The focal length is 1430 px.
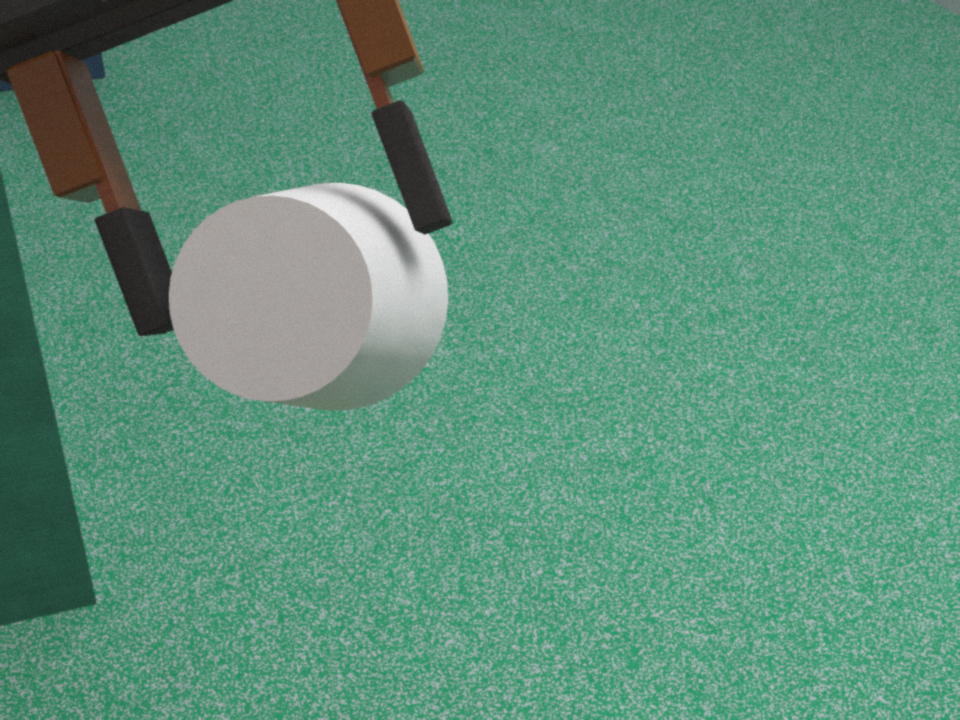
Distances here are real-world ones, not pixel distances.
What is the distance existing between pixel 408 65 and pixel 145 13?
7.3cm

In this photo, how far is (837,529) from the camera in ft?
5.930

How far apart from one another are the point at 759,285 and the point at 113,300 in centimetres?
100.0

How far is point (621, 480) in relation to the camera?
187.6cm

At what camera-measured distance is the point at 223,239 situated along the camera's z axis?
0.346 m

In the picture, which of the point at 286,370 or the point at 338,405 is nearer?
the point at 286,370

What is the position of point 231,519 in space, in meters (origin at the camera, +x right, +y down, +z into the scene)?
(-0.315, 0.202, 1.811)

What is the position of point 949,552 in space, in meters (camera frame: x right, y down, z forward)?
(0.583, 0.239, 1.777)

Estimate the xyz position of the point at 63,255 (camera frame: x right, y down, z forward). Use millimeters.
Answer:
(-666, -167, 2287)

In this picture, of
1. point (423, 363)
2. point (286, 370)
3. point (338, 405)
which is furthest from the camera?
point (423, 363)

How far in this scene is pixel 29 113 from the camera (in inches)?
15.14

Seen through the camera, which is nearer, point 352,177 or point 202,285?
point 202,285

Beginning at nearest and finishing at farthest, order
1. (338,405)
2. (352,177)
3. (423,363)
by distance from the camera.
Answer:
(338,405), (423,363), (352,177)

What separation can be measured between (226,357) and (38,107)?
9.6 centimetres

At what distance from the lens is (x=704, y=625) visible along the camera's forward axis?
1677mm

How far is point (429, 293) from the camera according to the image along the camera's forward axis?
1.363ft

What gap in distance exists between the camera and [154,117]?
2.659 metres

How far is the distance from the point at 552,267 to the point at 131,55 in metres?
1.107

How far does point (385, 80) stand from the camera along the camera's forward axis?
393mm

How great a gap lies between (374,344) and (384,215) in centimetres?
5.7

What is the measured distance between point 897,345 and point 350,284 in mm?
1888

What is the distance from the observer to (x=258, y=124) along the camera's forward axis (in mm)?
2641
